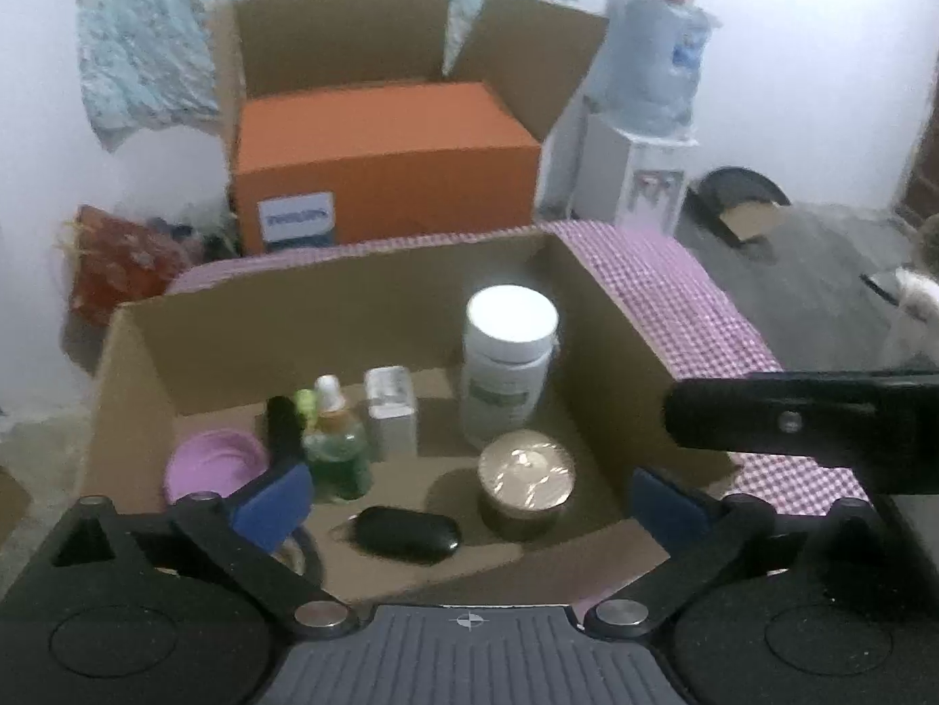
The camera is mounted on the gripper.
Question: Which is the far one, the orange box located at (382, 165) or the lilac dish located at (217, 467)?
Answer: the orange box

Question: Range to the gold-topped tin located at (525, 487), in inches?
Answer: 10.8 inches

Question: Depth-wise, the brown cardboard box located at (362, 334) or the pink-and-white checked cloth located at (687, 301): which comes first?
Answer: the brown cardboard box

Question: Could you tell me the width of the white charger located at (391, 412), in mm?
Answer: 29 millimeters

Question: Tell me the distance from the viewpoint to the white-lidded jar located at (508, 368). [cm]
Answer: 28.0 centimeters

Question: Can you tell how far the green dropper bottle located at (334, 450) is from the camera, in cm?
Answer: 26.8 centimeters

